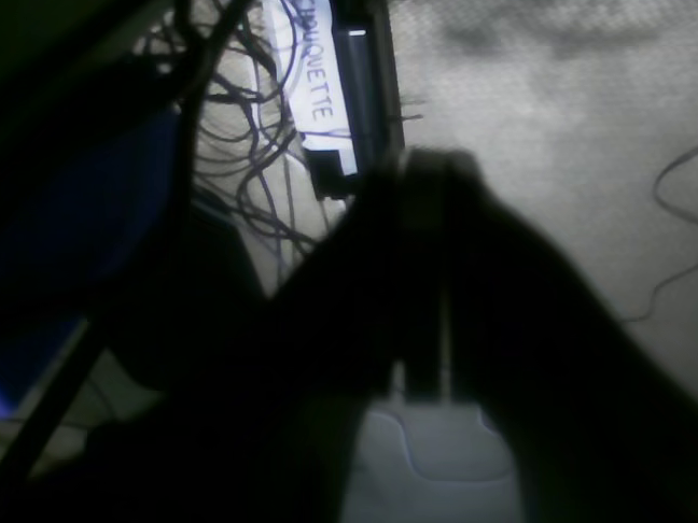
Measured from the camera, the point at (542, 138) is 26.5 inches away.
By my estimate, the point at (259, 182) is 29.8 inches from the camera.
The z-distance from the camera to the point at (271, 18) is 22.9 inches.
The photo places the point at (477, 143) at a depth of 27.2 inches.
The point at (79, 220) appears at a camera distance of 7.0 inches.
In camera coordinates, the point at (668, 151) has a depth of 26.0 inches.
